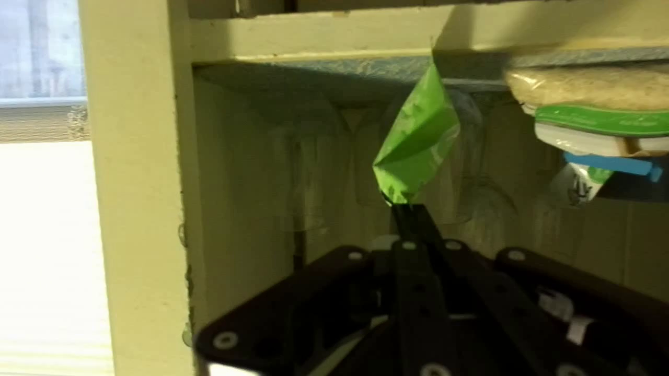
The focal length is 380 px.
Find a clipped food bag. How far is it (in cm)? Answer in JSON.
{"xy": [606, 120], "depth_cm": 23.6}
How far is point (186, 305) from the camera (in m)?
0.20
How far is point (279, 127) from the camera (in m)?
0.32
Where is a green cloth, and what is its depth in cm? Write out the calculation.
Location: (418, 141)
Edges: (387, 203), (445, 89)
Size in pixels = √((445 - 387)² + (203 - 89)²) = 128 px
Real size ≈ 5.4 cm
Distance = focal length · real size / size in pixels = 380 · 5.4 / 128 = 16.0 cm
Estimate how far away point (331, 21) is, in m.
0.19
